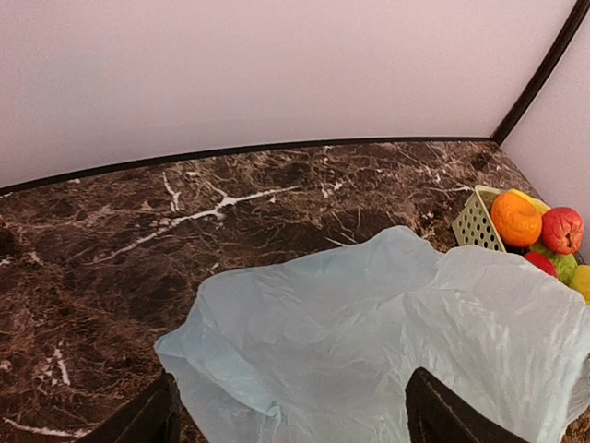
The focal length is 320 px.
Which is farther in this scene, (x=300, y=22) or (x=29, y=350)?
(x=300, y=22)

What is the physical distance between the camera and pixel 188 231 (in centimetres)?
35.6

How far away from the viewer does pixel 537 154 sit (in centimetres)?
66.8

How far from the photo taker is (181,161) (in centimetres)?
42.0

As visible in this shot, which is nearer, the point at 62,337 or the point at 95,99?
the point at 62,337

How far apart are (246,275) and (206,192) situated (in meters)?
0.133

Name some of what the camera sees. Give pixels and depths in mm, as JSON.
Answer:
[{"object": "red apple", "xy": [562, 228], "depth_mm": 300}]

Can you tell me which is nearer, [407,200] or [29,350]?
[29,350]

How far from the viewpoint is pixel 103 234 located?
1.069 ft

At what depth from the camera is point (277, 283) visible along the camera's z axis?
1.055ft

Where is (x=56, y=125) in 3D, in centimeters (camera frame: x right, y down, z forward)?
(-29.8, -12.5, 32.1)

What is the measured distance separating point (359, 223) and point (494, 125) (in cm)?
63.7

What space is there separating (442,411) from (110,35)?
406mm

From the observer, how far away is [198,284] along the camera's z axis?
0.320 meters

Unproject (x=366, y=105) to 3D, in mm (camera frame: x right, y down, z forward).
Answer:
(138, -203, 513)

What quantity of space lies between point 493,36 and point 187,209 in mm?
646

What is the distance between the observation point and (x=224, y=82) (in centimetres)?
38.4

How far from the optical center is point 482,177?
583 millimetres
